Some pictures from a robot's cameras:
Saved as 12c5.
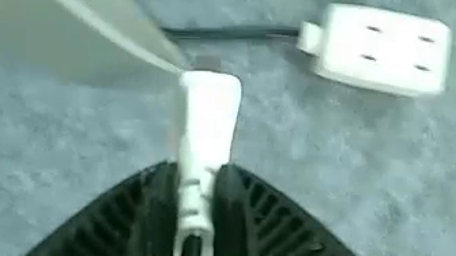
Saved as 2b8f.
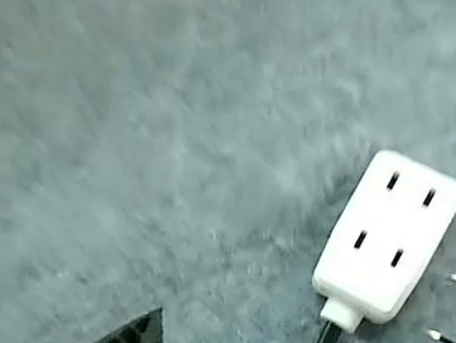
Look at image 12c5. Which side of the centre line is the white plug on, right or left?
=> right
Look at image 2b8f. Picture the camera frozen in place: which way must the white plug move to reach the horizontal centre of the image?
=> left
